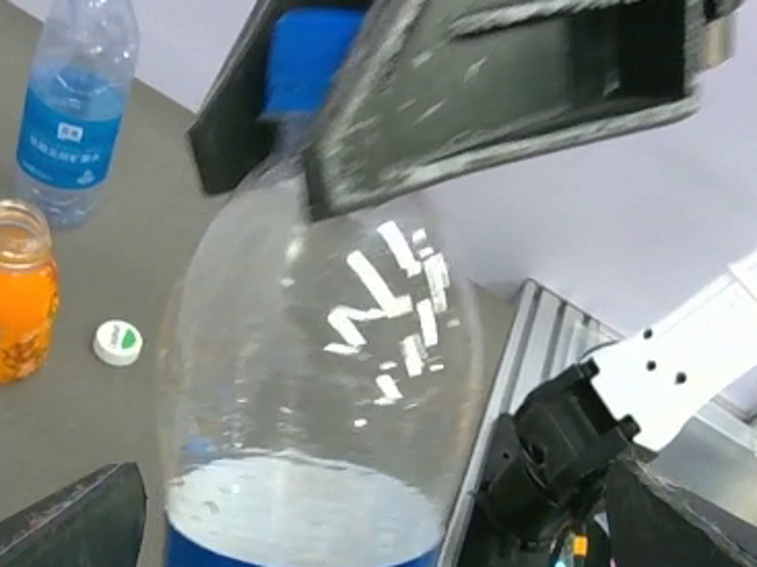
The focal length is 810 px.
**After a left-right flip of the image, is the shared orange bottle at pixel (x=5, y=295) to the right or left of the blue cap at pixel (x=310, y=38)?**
right

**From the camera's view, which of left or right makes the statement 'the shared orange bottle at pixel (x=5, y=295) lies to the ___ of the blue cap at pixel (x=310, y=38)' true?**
left

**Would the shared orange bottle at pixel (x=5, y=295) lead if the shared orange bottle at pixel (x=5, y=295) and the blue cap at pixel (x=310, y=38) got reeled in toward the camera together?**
no

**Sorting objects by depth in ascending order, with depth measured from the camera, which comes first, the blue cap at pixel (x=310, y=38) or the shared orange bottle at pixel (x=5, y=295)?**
the blue cap

